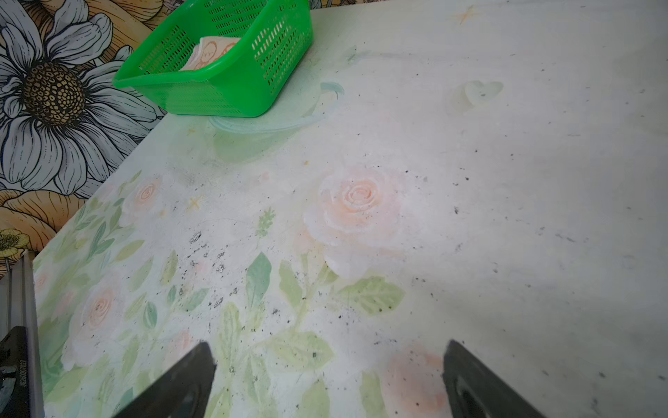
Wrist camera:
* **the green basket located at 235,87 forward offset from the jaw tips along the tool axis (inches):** 11.6
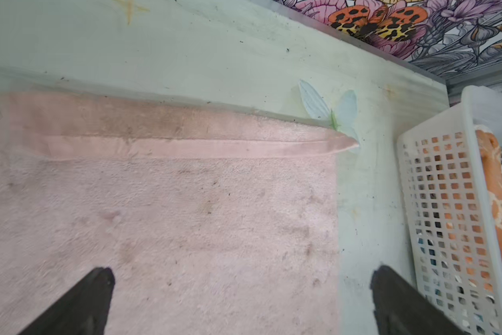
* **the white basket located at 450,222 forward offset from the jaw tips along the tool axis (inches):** 6.6
